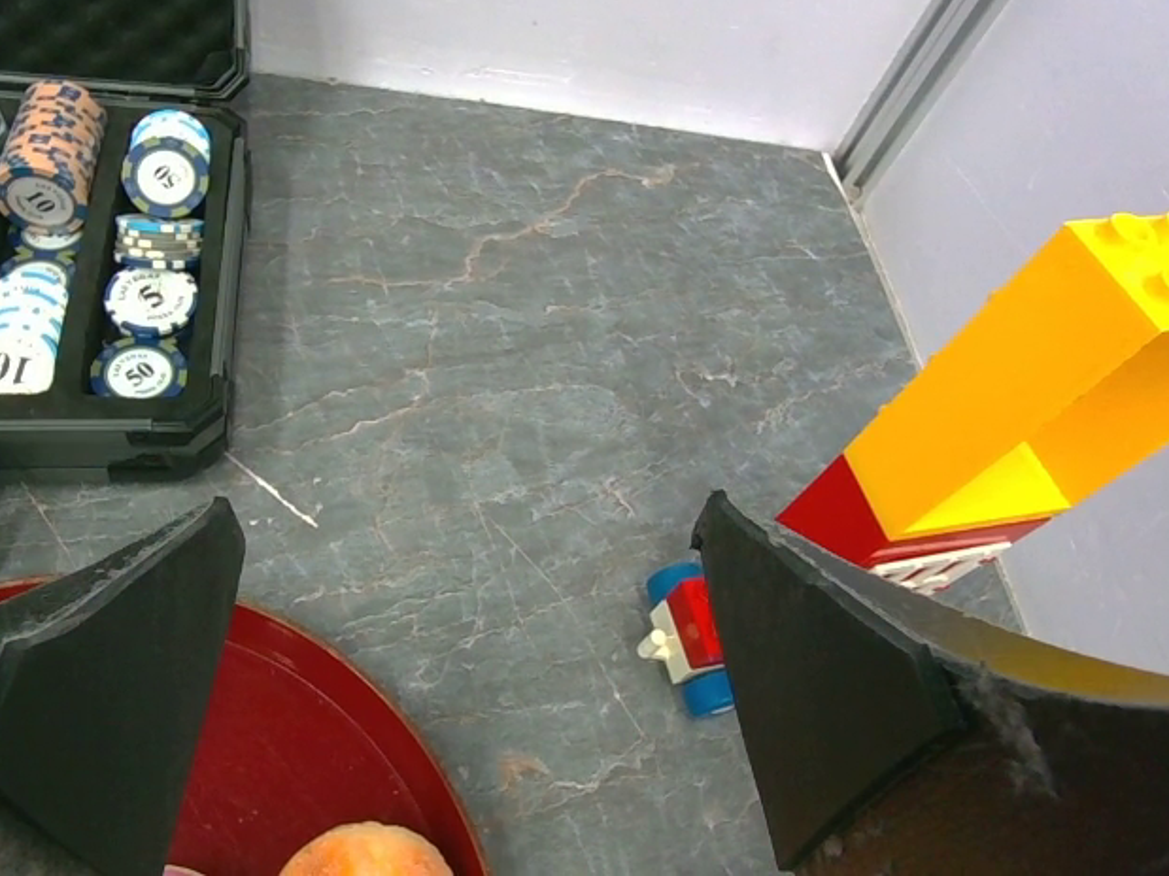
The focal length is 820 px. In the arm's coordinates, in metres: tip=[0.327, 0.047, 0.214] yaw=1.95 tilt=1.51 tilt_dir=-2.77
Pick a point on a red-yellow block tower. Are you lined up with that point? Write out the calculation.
Red-yellow block tower: pixel (1124, 338)
Going straight down, the gripper lands at: (389, 771)
Error right in the picture ≈ 0.133 m
Error up in the picture ≈ 0.040 m
Picture right, in the arm's axes = (cos(yaw), sin(yaw)) = (cos(1.95), sin(1.95)) = (-0.370, 0.929)
Picture up, in the arm's axes = (-sin(yaw), cos(yaw)) = (-0.929, -0.370)
Move = error right × picture right + error up × picture up = 0.133 × (-0.370, 0.929) + 0.040 × (-0.929, -0.370) = (-0.086, 0.109) m
Goal = tip + move = (0.327, 0.047) + (-0.086, 0.109) = (0.241, 0.156) m
Distance to move = √((-0.086)² + 0.109²) = 0.139 m
Lined up (within 0.02 m)? 0.139 ≥ 0.02, so no
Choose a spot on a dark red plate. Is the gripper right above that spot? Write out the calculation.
Dark red plate: pixel (312, 761)
Going straight down, the gripper lands at: (389, 771)
Error right in the picture ≈ -0.029 m
Error up in the picture ≈ 0.003 m
Picture right, in the arm's axes = (cos(yaw), sin(yaw)) = (cos(1.95), sin(1.95)) = (-0.370, 0.929)
Picture up, in the arm's axes = (-sin(yaw), cos(yaw)) = (-0.929, -0.370)
Move = error right × picture right + error up × picture up = -0.029 × (-0.370, 0.929) + 0.003 × (-0.929, -0.370) = (0.008, -0.028) m
Goal = tip + move = (0.327, 0.047) + (0.008, -0.028) = (0.335, 0.019) m
Distance to move = √(0.008² + (-0.028)²) = 0.029 m
Lined up (within 0.02 m)? 0.029 ≥ 0.02, so no
